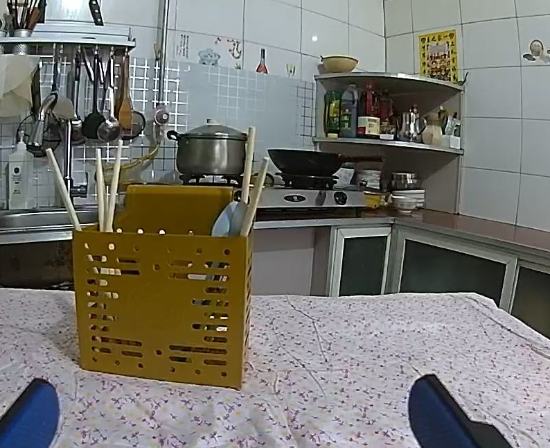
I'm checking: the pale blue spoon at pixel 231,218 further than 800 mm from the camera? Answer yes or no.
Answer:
no
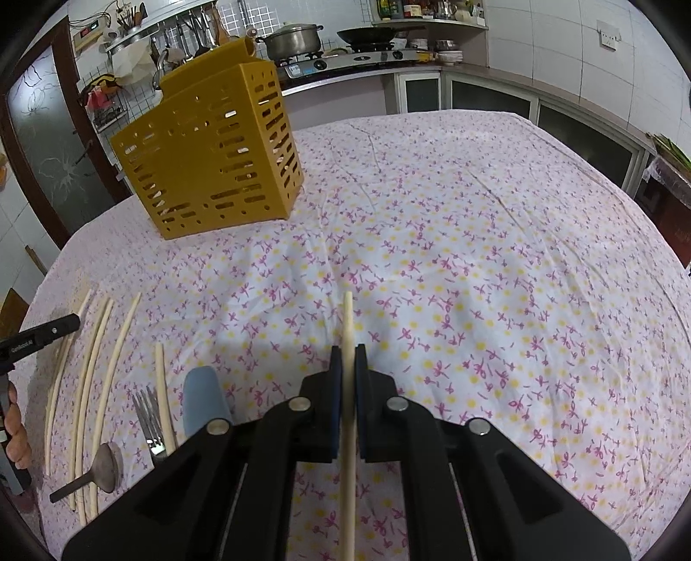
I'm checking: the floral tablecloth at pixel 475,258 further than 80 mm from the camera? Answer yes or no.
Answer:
yes
